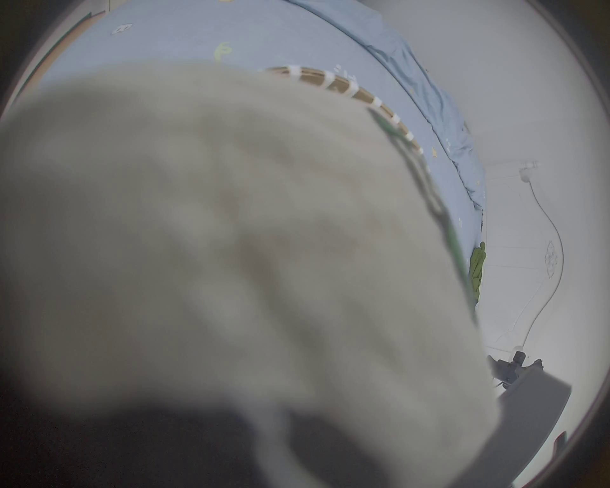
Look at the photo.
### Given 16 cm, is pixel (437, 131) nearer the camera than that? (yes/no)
no

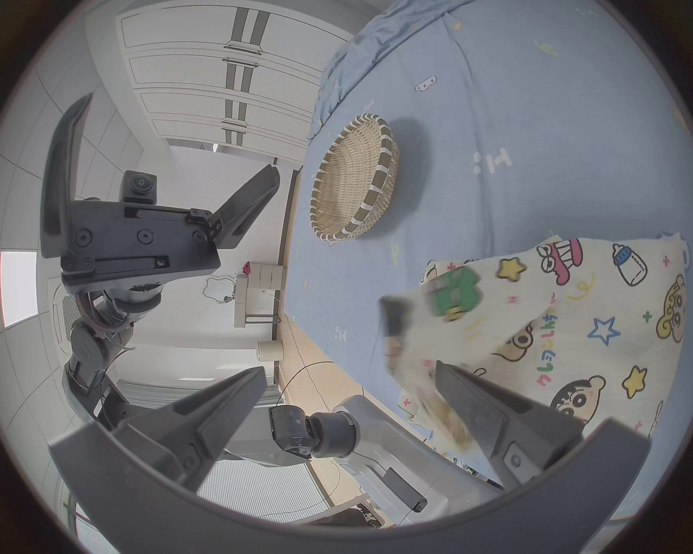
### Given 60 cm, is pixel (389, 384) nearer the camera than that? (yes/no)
yes

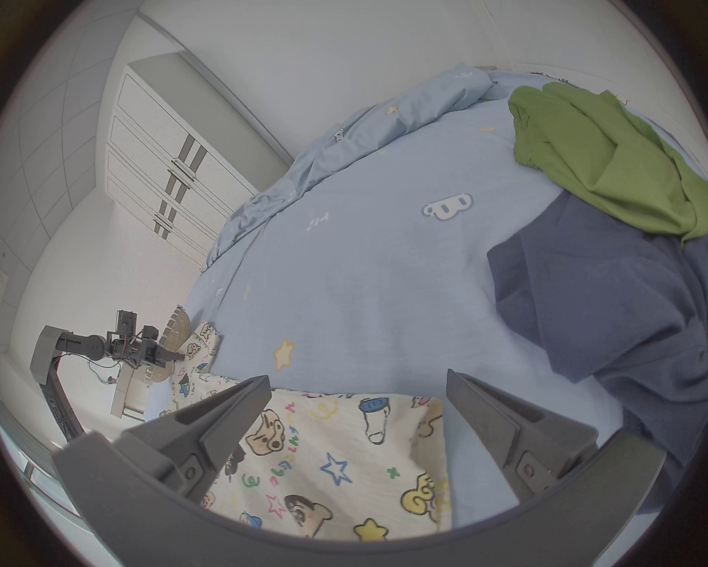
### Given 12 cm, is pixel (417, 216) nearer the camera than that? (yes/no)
no

